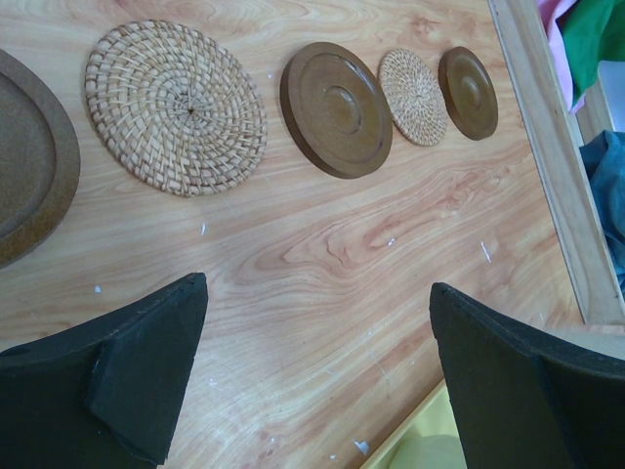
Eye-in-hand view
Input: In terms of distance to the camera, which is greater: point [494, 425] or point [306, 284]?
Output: point [306, 284]
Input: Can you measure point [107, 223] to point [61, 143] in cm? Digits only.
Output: 4.3
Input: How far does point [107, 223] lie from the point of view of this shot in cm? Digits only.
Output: 19.4
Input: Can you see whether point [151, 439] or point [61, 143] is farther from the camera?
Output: point [61, 143]
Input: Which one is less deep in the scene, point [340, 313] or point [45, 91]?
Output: point [45, 91]
